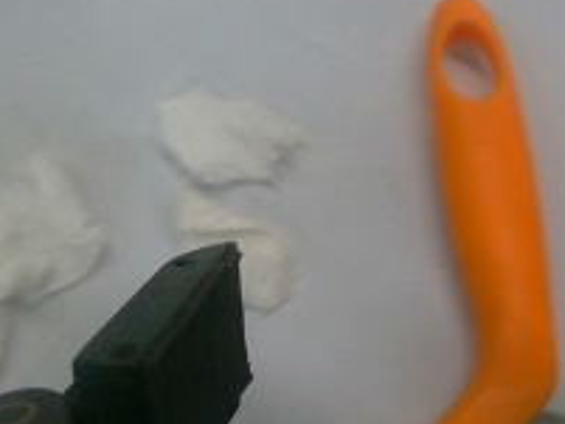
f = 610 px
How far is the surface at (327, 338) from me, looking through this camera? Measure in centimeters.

16.1 cm

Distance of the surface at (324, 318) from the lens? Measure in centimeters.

16.3 cm

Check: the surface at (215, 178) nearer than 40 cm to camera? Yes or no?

yes

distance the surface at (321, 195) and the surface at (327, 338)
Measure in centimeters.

4.1 cm

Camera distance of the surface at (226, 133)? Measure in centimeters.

18.5 cm

